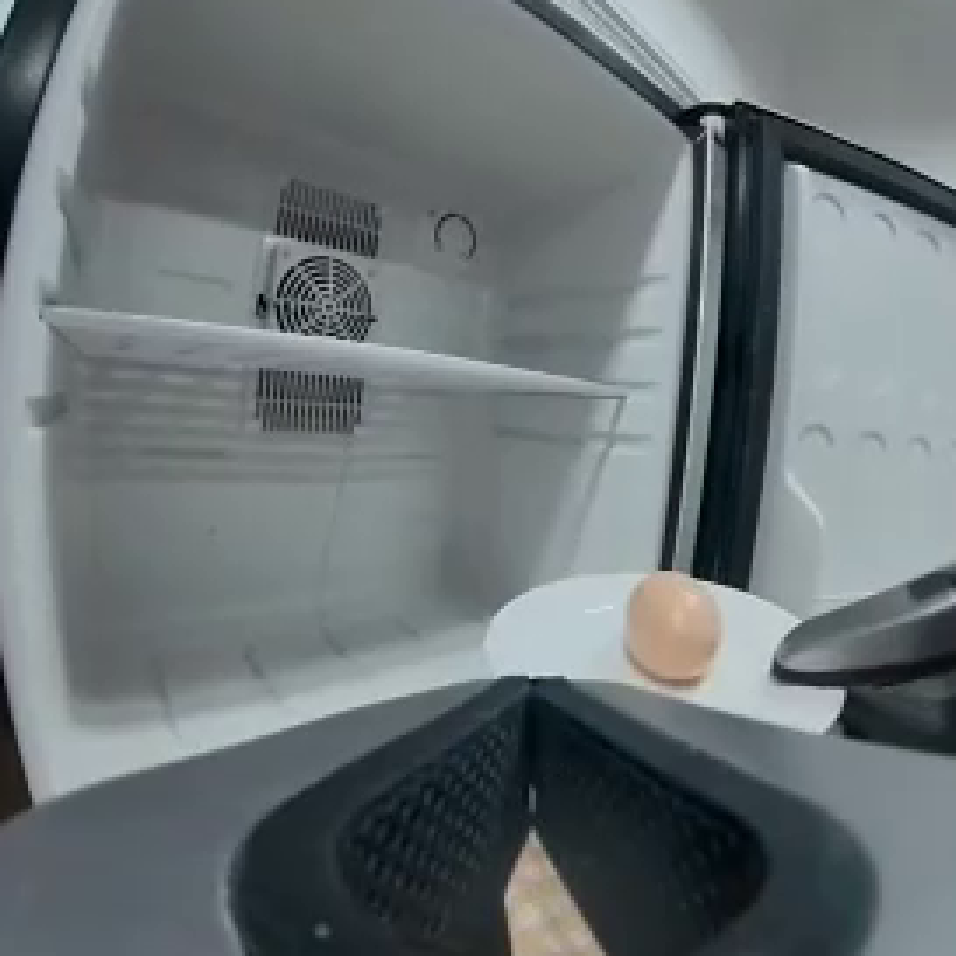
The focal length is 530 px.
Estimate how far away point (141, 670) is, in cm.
28.3
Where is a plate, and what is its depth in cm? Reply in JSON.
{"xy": [579, 635], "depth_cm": 25.4}
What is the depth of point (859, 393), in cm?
37.2
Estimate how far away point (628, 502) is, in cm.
39.3
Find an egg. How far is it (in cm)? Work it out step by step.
Position in the image: (674, 628)
Opposite edges: (625, 628), (723, 628)
Size in pixels = 723 - 625 = 98 px
Physical size ~ 4.4 cm
Depth = focal length * physical size / size in pixels = 530 * 4.4 / 98 = 23.8 cm
